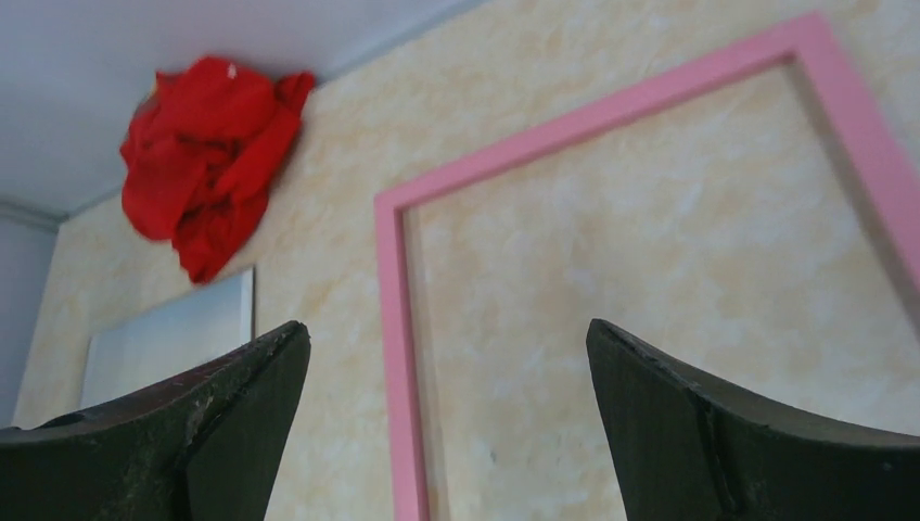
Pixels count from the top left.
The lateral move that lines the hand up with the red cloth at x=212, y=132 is 0.253 m left.
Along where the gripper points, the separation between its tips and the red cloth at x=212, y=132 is 0.336 m.
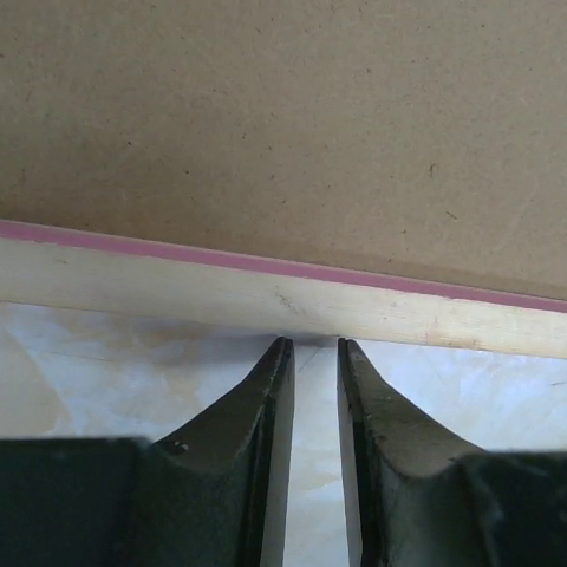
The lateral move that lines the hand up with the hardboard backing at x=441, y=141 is 0.031 m right.
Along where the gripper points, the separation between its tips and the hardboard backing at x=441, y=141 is 0.026 m.
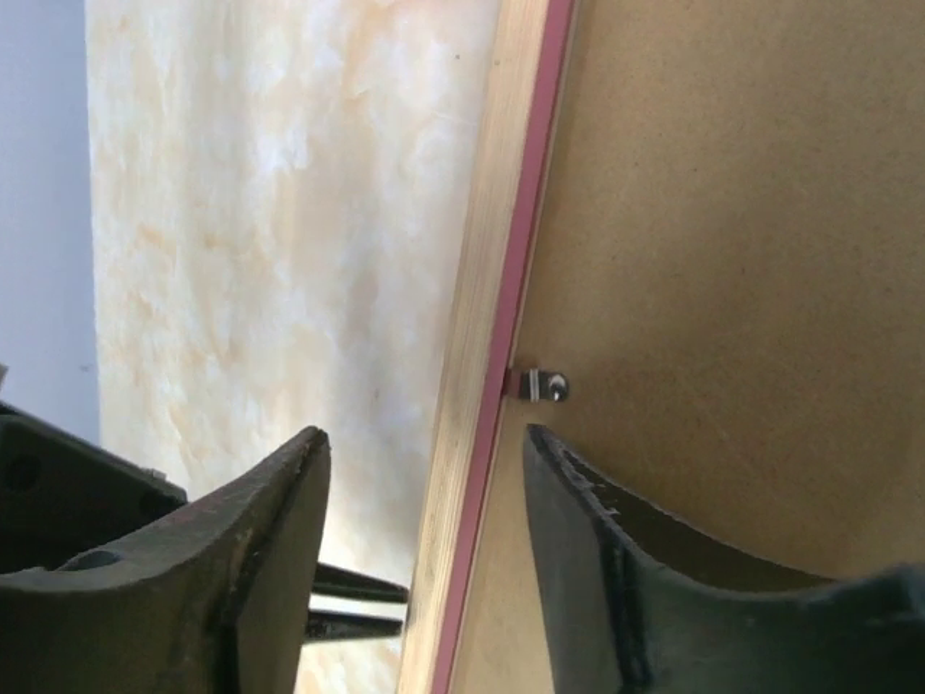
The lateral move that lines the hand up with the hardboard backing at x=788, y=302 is 0.066 m right.
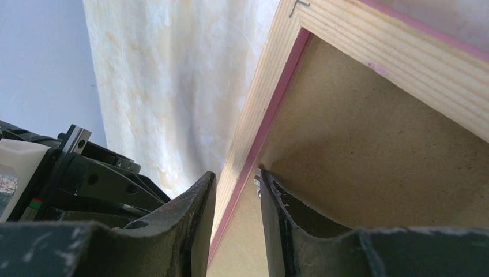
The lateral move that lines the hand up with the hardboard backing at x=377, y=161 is 0.057 m right.
